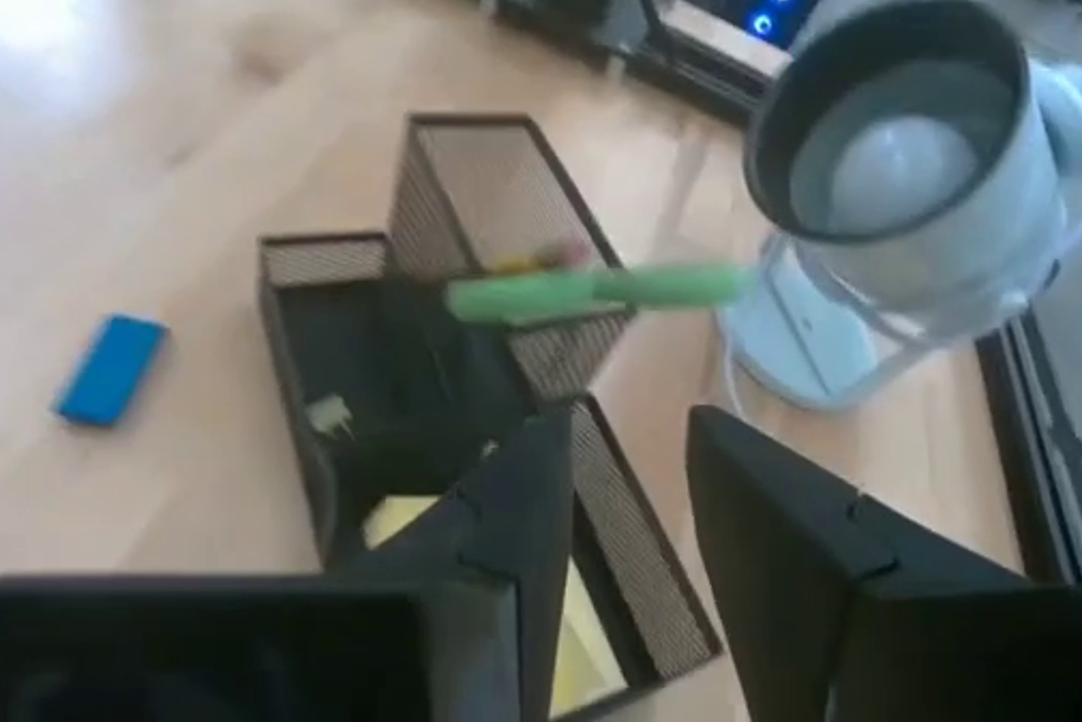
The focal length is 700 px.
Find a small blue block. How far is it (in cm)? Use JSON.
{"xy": [108, 380], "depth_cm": 25.6}
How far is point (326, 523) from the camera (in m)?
0.24
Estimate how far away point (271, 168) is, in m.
0.36
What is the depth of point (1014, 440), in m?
0.42
